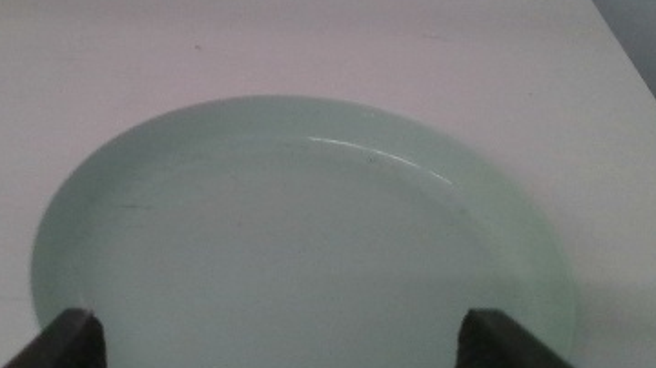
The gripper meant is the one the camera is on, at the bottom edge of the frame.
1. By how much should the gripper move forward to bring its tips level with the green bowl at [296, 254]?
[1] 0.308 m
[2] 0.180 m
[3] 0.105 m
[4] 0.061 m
2
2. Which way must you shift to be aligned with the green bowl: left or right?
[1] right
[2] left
1
